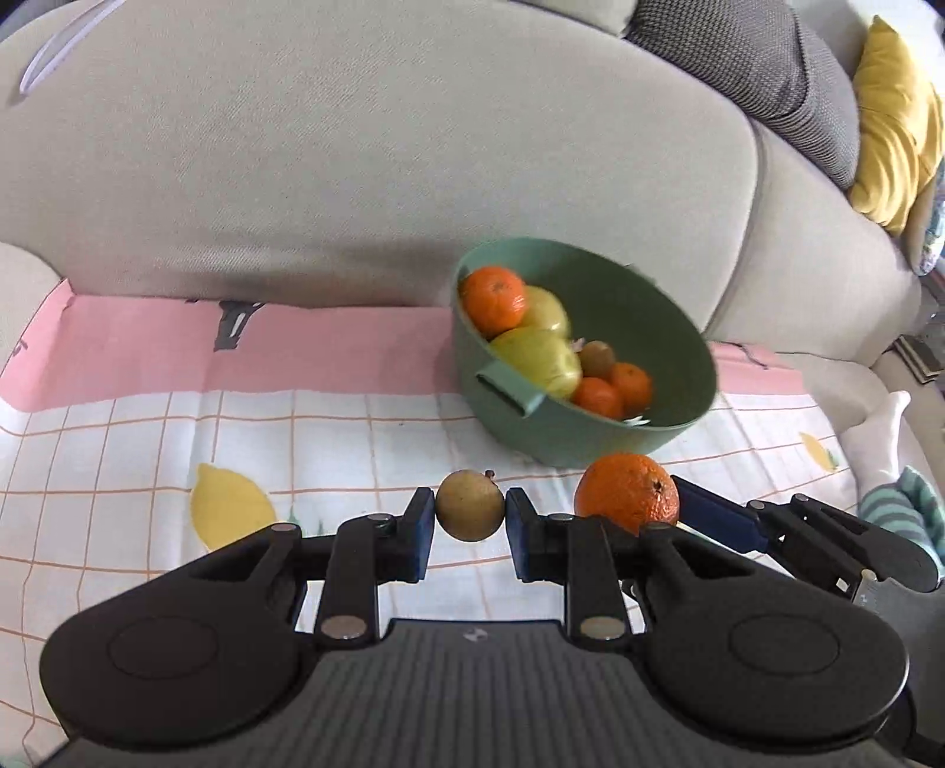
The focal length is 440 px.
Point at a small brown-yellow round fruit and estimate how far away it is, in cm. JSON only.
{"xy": [469, 513], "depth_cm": 13.4}
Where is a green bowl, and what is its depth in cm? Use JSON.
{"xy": [667, 329], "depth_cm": 33.1}
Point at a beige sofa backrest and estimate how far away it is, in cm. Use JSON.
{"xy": [378, 166], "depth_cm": 30.5}
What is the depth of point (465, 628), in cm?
6.1
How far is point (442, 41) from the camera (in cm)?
26.6
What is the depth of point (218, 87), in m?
0.230
